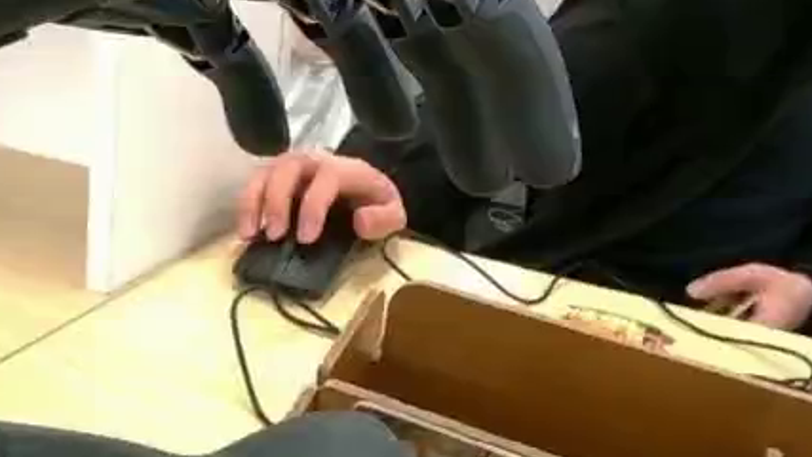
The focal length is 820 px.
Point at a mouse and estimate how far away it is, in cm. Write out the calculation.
Location: (282, 265)
Opposite edges: (249, 285), (358, 239)
Apparent span = √((358 − 249)² + (285 − 239)²) = 118 px
Real span ≈ 7.5 cm
Distance = focal length × real span ÷ apparent span = 820 × 7.5 ÷ 118 = 52.1 cm
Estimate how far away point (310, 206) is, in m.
0.50
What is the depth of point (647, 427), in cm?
18.8
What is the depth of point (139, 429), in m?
0.35
